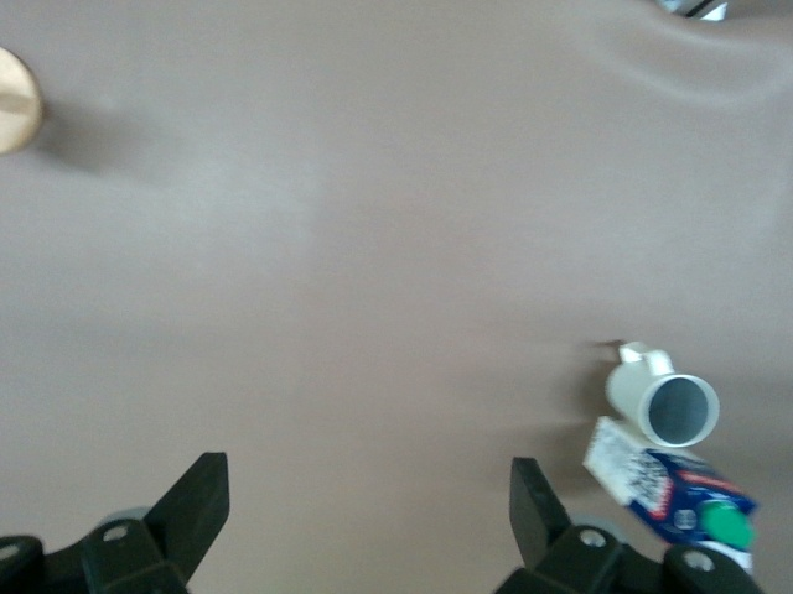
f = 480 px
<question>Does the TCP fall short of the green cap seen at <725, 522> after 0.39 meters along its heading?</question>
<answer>No.</answer>
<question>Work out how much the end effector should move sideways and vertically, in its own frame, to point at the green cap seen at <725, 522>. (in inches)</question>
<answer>11.8 to the right, 6.2 down</answer>
